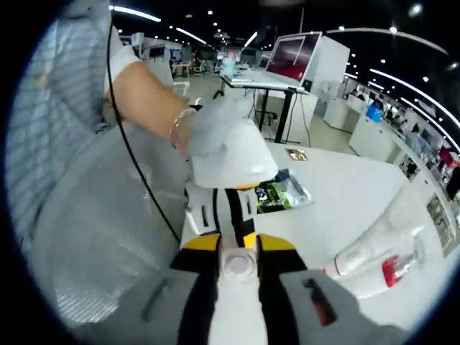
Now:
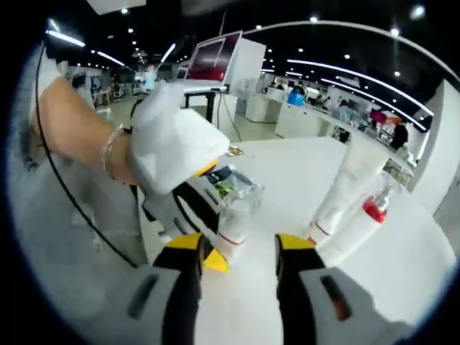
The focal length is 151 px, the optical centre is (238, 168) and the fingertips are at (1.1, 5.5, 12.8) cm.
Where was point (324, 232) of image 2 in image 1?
[337, 271]
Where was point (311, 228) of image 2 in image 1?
[331, 261]
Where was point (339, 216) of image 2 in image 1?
[359, 262]
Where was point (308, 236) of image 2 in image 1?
[324, 267]
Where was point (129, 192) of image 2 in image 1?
[186, 164]
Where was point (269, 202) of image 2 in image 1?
[313, 218]
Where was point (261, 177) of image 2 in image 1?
[315, 189]
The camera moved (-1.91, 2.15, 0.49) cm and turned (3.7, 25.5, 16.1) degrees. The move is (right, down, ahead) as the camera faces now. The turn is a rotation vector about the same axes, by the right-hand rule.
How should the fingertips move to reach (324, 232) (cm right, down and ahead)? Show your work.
In image 1: (337, 271)
Lens distortion: too large to triangulate
Depth by eye: about 14.8 cm
Right of the camera: about 10.4 cm
Down from the camera: about 7.7 cm
Offset = (right, down, depth) - fingertips = (10.4, 7.7, 14.8) - (1.1, 5.5, 12.8) = (9.3, 2.2, 2.0) cm
Between the fingers? no
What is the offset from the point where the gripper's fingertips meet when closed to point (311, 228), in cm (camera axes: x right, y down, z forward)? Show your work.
In image 1: (331, 261)
Lens distortion: too large to triangulate
Depth by eye: about 17.0 cm
Right of the camera: about 9.6 cm
Down from the camera: about 7.8 cm
Offset = (right, down, depth) - fingertips = (9.6, 7.8, 17.0) - (1.1, 5.5, 12.8) = (8.5, 2.3, 4.2) cm
Between the fingers? no
